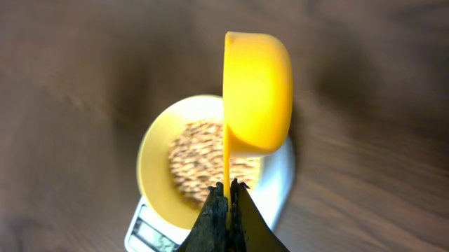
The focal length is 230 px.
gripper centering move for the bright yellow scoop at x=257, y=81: 0.6 inches to the right and 1.9 inches up.
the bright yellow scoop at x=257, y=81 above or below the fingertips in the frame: Above.
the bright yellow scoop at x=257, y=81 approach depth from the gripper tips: 0.8 inches.
